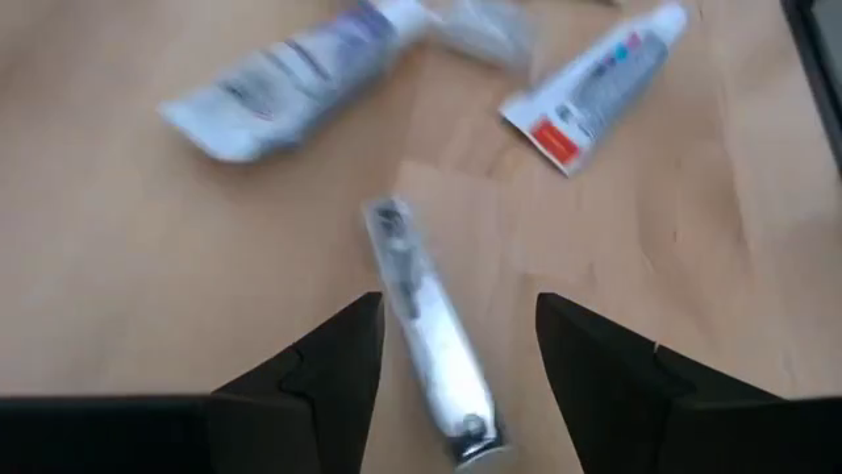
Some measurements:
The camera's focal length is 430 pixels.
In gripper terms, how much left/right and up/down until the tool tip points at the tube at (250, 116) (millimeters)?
64 to the left; 47 up
